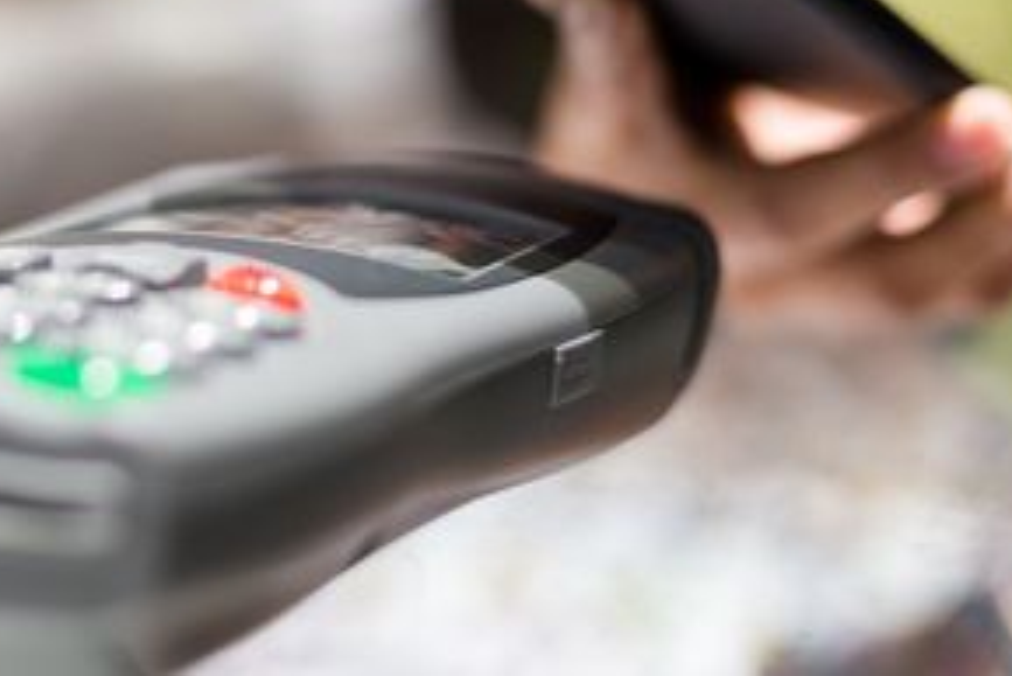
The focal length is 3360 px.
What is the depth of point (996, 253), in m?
0.591
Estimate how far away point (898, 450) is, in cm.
58.9
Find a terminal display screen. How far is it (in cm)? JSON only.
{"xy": [362, 232], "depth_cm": 45.1}
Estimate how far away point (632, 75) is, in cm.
54.6
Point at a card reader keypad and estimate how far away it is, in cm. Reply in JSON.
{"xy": [47, 320], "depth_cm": 39.4}
